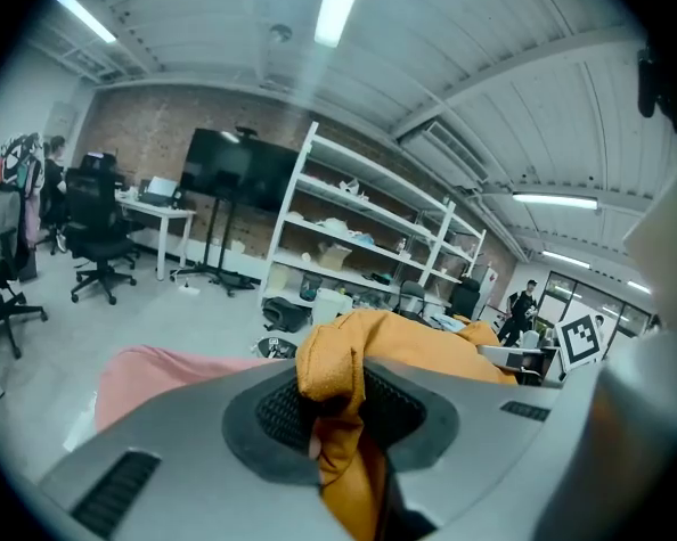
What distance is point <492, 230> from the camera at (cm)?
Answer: Approx. 341.5 centimetres.
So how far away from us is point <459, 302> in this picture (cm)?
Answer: Approx. 230.5 centimetres.
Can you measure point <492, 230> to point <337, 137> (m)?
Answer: Approx. 4.173 metres.
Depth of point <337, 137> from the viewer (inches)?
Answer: Approx. 80.5 inches.
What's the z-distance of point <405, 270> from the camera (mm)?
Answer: Approx. 2848 millimetres.
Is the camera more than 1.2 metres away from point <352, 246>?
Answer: Yes.
